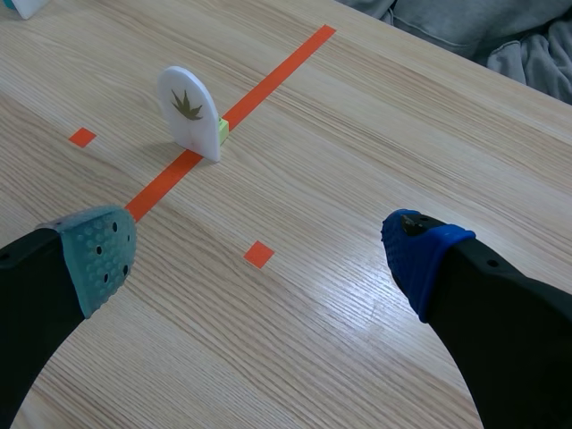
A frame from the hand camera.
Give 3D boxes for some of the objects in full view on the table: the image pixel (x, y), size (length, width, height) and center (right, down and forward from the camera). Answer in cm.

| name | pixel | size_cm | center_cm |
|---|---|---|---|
| white rounded plastic plaque | [189, 111] | [5.6, 1.7, 8.9] | [-8.7, -8.6, 32.0] |

